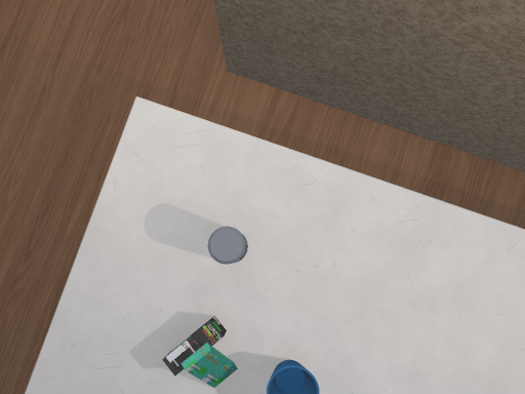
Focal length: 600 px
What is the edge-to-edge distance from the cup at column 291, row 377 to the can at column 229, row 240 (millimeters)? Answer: 161 millimetres
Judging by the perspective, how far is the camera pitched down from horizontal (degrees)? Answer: 84 deg
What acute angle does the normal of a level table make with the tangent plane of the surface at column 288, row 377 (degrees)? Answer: 90 deg
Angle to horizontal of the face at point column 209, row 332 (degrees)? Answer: 0 deg
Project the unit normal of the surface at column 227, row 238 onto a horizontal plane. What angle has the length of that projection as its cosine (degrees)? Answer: 90 deg
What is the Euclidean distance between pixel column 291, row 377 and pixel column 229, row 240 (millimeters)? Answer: 264 millimetres
